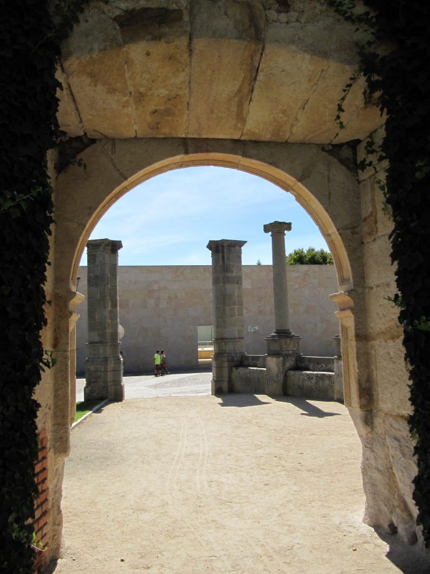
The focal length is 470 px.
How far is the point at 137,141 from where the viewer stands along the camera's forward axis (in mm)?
3637

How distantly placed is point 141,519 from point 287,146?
3.28m

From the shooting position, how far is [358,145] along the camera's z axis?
148 inches

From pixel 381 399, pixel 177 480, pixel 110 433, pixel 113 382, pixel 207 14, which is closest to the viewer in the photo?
pixel 207 14

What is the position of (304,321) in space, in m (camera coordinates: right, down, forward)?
(3.79, 1.47, 19.95)

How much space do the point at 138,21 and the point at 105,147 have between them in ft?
3.25

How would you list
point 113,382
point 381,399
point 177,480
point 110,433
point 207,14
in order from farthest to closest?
point 113,382
point 110,433
point 177,480
point 381,399
point 207,14

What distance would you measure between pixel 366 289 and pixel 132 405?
304 inches

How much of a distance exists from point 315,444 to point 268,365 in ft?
16.2

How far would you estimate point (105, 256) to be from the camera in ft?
38.8

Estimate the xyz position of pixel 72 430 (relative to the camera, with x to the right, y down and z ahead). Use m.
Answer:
(-2.33, 2.34, 7.69)

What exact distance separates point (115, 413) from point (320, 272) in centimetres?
1311

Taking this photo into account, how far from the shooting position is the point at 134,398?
37.7 feet

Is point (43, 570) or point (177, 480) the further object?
point (177, 480)

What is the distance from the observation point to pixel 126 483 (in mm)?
4887

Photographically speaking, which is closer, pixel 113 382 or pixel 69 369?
pixel 69 369

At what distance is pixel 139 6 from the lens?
284cm

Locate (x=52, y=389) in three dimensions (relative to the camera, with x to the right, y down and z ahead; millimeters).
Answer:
(-1118, 703, 3227)

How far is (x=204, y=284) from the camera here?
19688mm

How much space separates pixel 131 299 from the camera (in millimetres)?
19109

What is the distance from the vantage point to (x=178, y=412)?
9367mm

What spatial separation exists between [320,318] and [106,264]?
11.2 m

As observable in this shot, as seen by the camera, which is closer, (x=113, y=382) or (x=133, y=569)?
(x=133, y=569)
